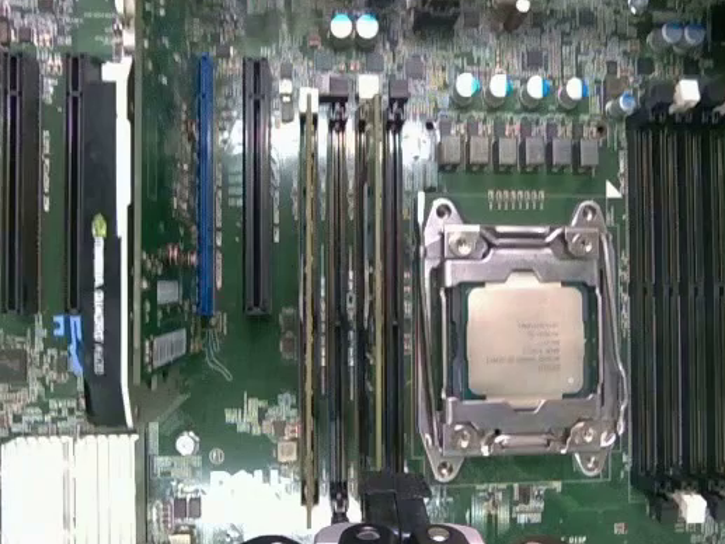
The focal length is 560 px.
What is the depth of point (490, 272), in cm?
20.0
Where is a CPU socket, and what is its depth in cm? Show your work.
Location: (519, 370)
Edges: (415, 337), (619, 337)
Apparent size = 619 - 415 = 204 px
Real size ~ 7.6 cm
Distance = focal length * real size / apparent size = 560 * 7.6 / 204 = 20.9 cm
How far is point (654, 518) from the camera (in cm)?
20.9
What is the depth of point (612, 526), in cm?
20.8
